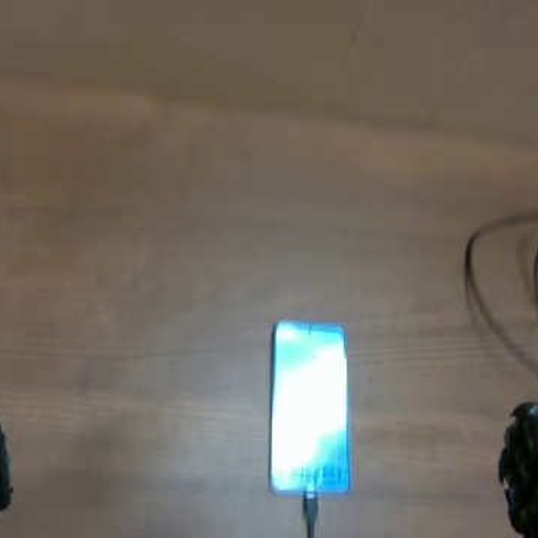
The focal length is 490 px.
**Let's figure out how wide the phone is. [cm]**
About 7.5 cm.

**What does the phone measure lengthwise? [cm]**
About 16.0 cm.

